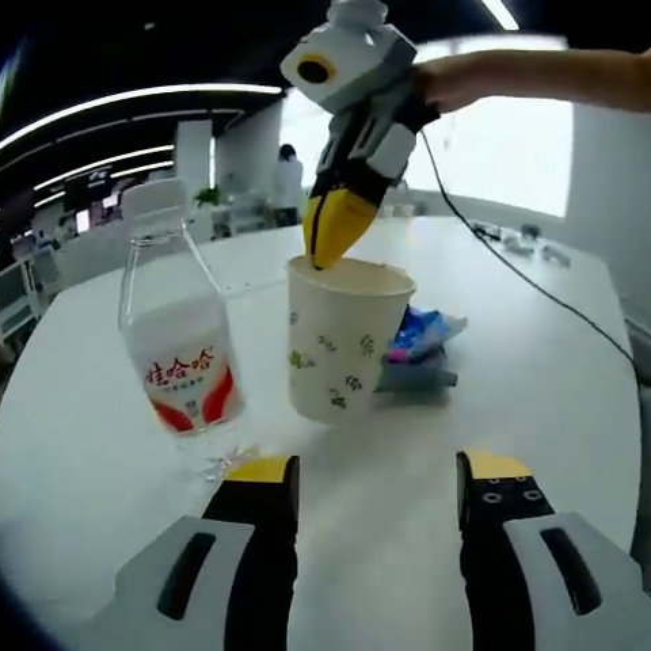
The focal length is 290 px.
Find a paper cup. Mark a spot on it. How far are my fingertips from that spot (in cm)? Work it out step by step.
Where the fingertips would meet: pixel (363, 445), depth ≈ 12.4 cm
Paper cup: pixel (347, 305), depth ≈ 13.6 cm
Forward = object depth − fingertip depth = 13.6 − 12.4 = 1.2 cm
Right of the fingertips ≈ -0.8 cm
Down from the fingertips ≈ -6.4 cm
Total distance = √(forward² + right² + down²) = √(1.2² + (-0.8)² + (-6.4)²) = 6.6 cm
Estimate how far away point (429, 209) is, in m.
2.567
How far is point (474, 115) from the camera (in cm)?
190.3
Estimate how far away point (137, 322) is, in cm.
8.7
